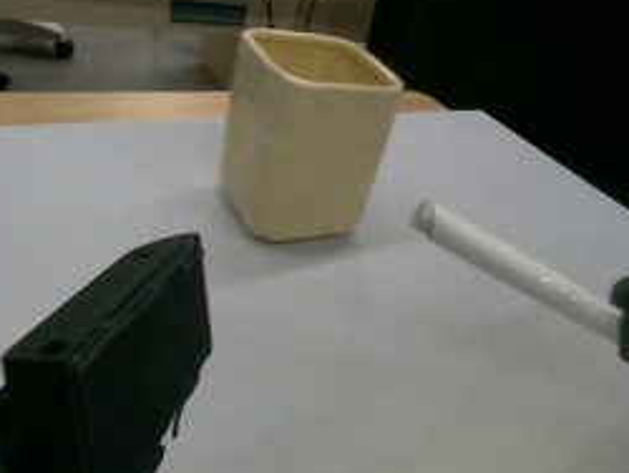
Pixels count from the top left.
1. What's the physical length of the cream cup at 308,129?
a: 92 millimetres
b: 135 millimetres
c: 63 millimetres
d: 196 millimetres
b
2. hey which is further back, the cream cup at 308,129 or the white pen at 506,265
a: the cream cup
b: the white pen
a
3. To pick up the cream cup at 308,129, how wide is it across?
a: 52 millimetres
b: 95 millimetres
b
4. Give an estimate of the distance between the white pen at 506,265 and the cream cup at 308,129.
a: 320 millimetres
b: 146 millimetres
b
